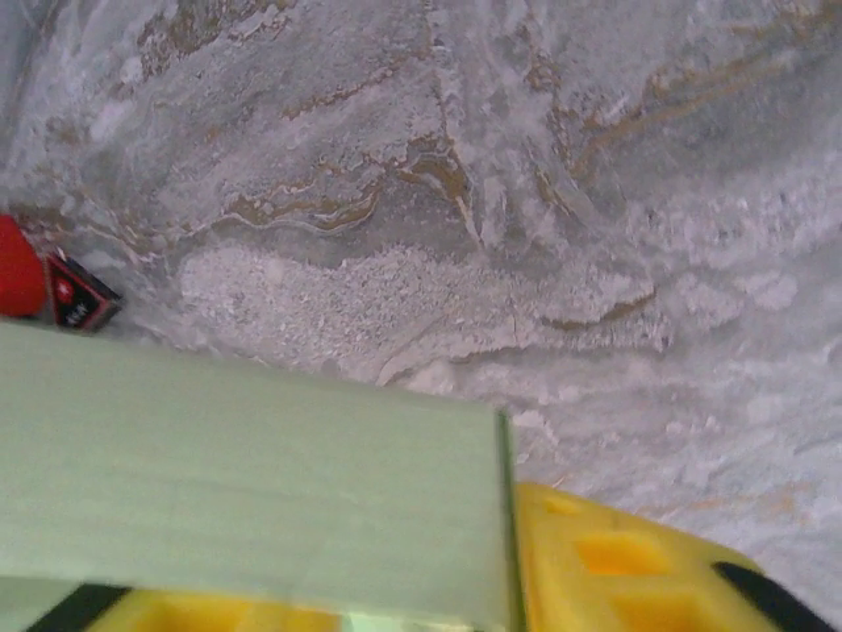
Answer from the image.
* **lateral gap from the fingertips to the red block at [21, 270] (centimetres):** left by 24.3
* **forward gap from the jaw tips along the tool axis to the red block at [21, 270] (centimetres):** 22.2
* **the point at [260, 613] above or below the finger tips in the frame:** below
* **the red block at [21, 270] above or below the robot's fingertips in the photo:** above
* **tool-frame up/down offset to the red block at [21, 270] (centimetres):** down by 3.4
